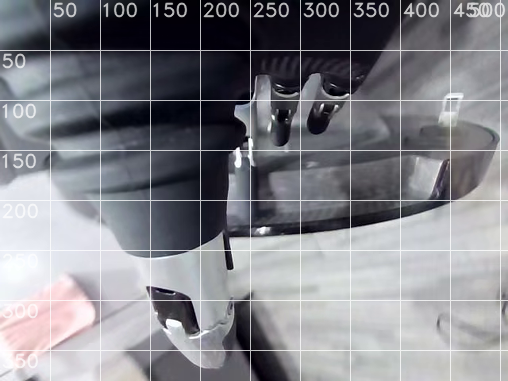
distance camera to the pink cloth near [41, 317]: 100.1 cm
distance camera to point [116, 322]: 108.2 cm
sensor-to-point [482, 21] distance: 39.3 cm
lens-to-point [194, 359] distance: 10.6 cm
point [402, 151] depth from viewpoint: 18.2 cm
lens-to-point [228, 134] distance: 6.2 cm
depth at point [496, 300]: 49.8 cm
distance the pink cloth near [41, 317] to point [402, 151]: 139.9 cm
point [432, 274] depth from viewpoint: 57.6 cm
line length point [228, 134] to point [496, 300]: 73.1 cm
